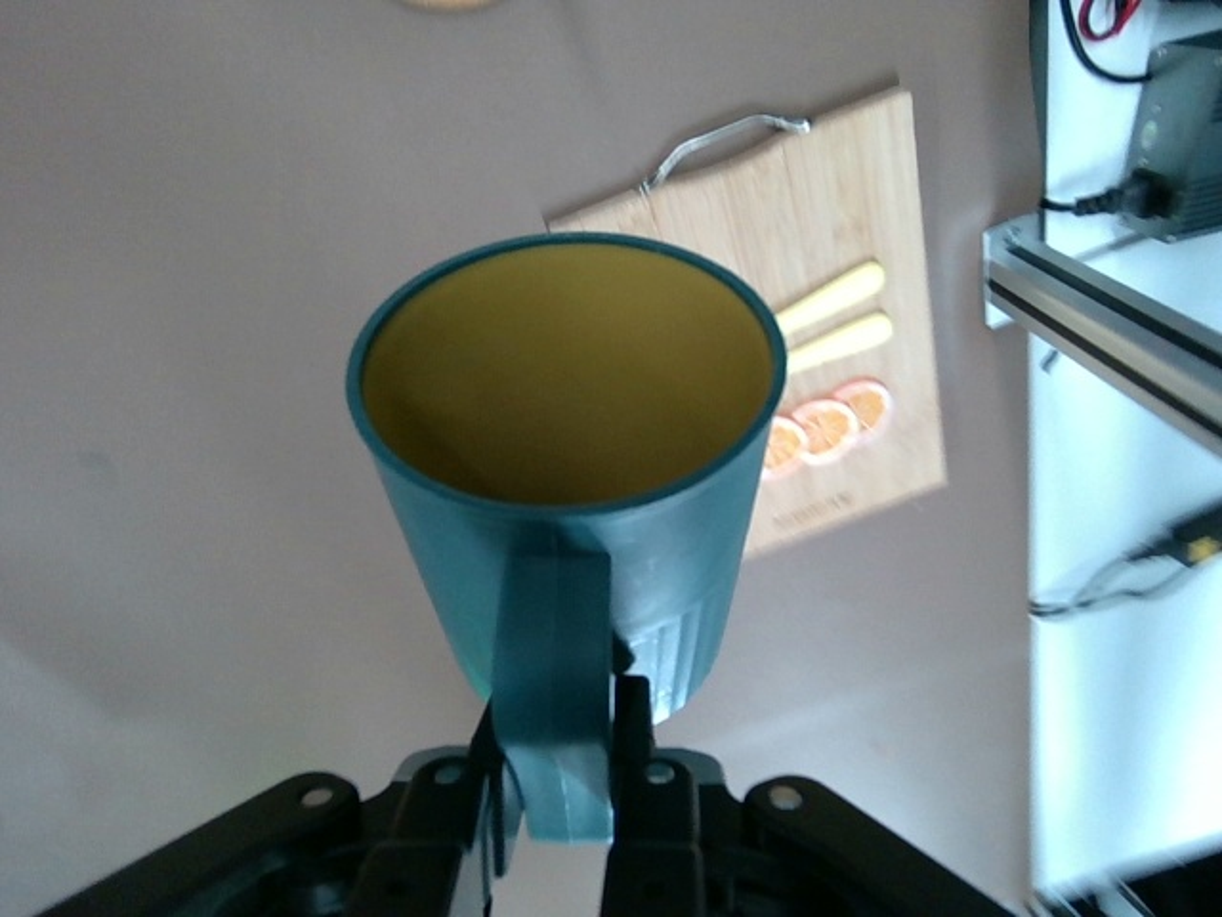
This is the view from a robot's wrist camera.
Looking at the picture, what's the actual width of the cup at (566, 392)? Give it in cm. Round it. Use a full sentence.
The span of the cup at (566, 392) from edge to edge is 7cm.
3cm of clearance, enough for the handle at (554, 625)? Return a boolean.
true
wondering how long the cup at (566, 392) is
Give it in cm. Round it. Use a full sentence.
End to end, the cup at (566, 392) spans about 10cm.
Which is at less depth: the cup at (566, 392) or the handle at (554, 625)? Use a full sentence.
Between the cup at (566, 392) and the handle at (554, 625), the one closer to the camera is the handle.
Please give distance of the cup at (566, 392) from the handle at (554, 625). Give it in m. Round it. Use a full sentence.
The handle at (554, 625) lies at a distance from the cup at (566, 392) of about 0.08m.
